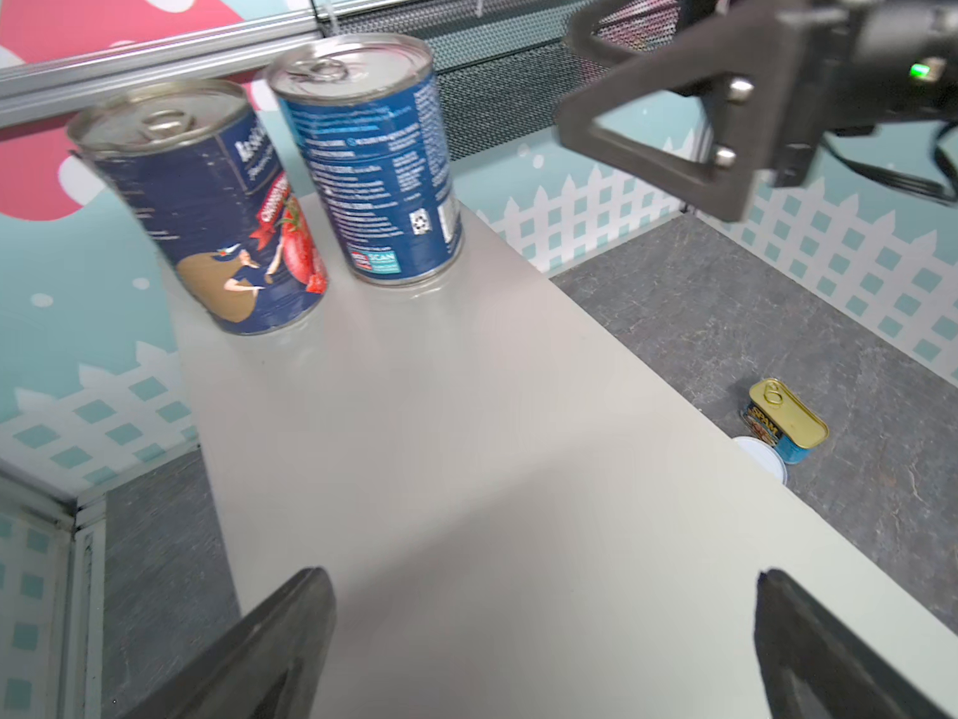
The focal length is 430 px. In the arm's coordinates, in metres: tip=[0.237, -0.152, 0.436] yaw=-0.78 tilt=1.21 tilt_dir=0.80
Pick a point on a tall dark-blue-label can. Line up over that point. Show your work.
Tall dark-blue-label can: at (173, 142)
Where the gripper would land: (543, 664)
Offset right in the picture ≈ -0.154 m
Offset up in the picture ≈ 0.161 m
Picture right, in the arm's axes = (cos(yaw), sin(yaw)) = (cos(-0.78), sin(-0.78)) = (0.711, -0.703)
Picture up, in the arm's axes = (-sin(yaw), cos(yaw)) = (0.703, 0.711)
Move = offset right × picture right + offset up × picture up = -0.154 × (0.711, -0.703) + 0.161 × (0.703, 0.711) = (0.004, 0.223) m
Target = tip + move = (0.237, -0.152) + (0.004, 0.223) = (0.241, 0.071) m
Length of the move = √(0.004² + 0.223²) = 0.223 m
Already lined up (within 0.02 m)? 0.223 ≥ 0.02, so no
